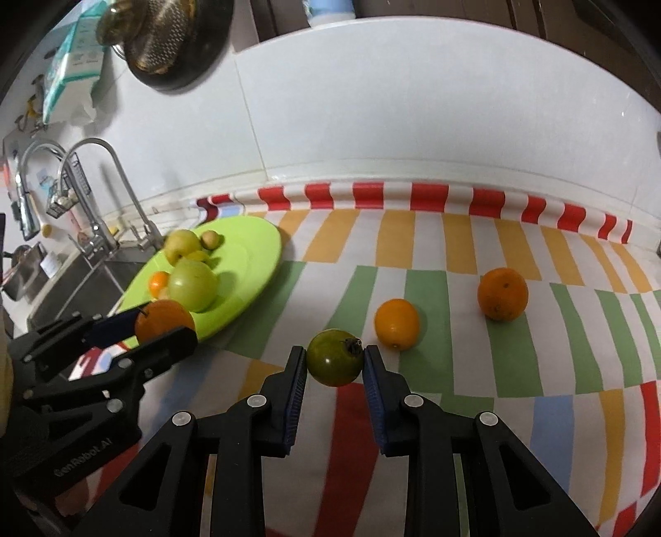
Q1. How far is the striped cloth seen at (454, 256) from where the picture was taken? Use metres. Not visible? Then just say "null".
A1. 0.229

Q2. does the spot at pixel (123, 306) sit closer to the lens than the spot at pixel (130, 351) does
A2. no

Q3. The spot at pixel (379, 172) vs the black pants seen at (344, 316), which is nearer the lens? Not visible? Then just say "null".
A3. null

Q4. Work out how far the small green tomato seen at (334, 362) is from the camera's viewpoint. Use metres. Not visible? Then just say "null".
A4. 0.106

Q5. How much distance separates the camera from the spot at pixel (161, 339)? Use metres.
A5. 0.105

